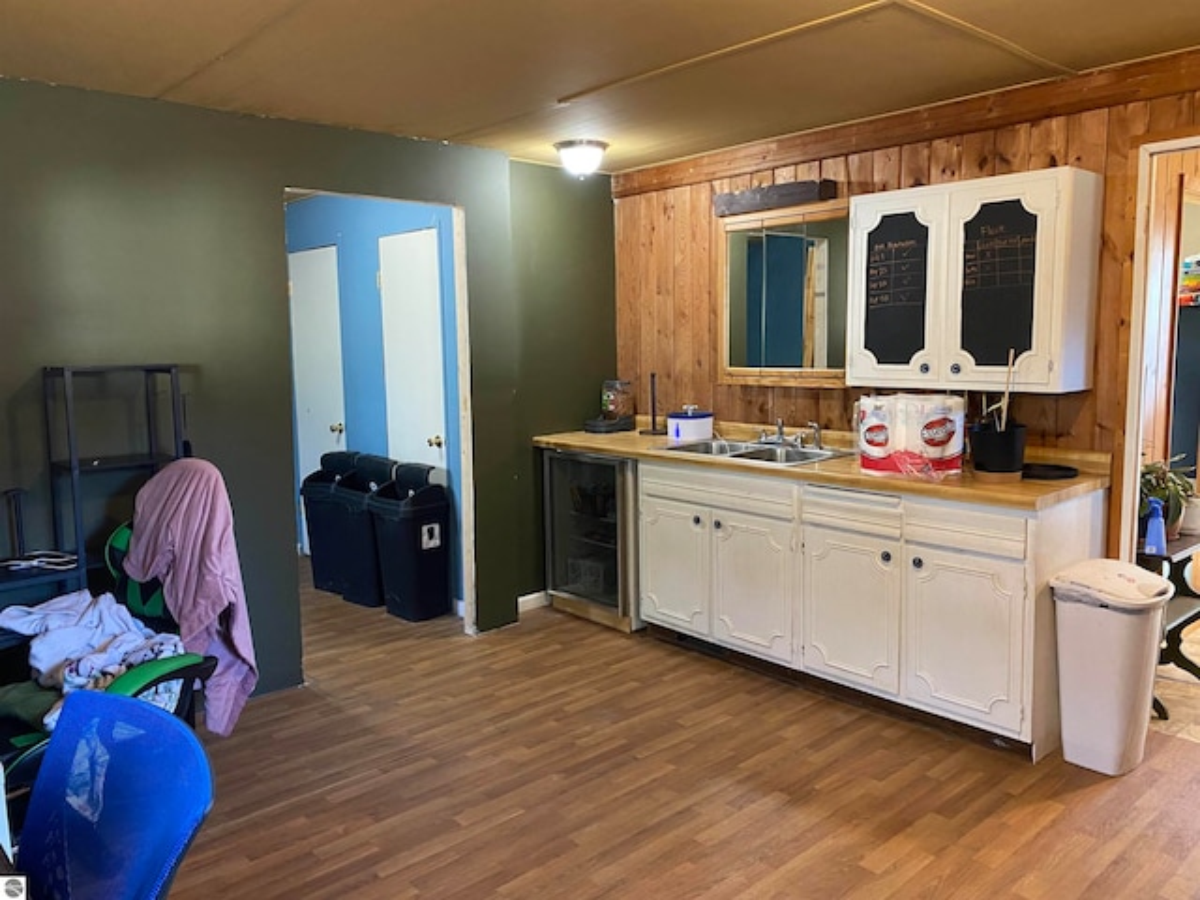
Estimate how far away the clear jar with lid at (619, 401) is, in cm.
524.2
